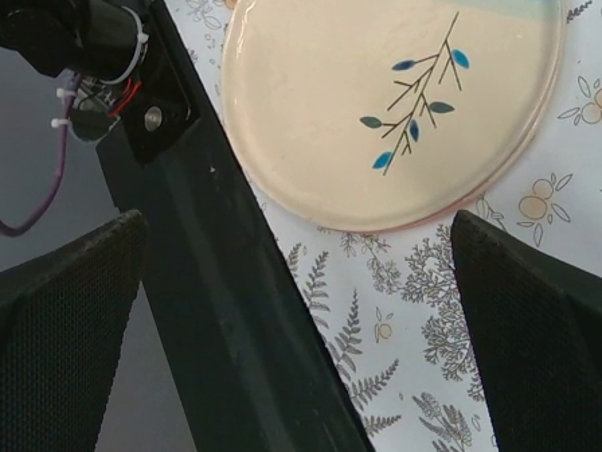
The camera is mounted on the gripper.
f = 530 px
For this frame, decide whether the end effector is aligned with the blue-and-cream plate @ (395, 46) to within 1 inch. (yes/no)
Answer: No.
Does the TCP fall short of the blue-and-cream plate after 12 inches along its heading? (yes/no)
Answer: No.
whats the distance to the black motor housing from the gripper fingers
Answer: That's about 11.1 inches.
tcp to the black edge rail along the approach axis, how far
Answer: Estimated 1.9 inches.
Tell me the sideways distance I'd have to cover to line up with the black edge rail.
Answer: 1.7 inches left, more or less.
